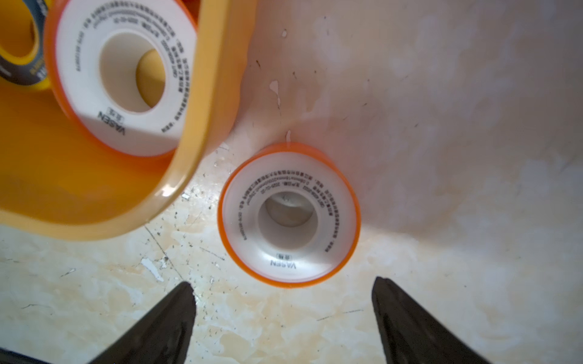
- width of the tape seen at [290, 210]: 7 centimeters
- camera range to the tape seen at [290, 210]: 13 centimeters
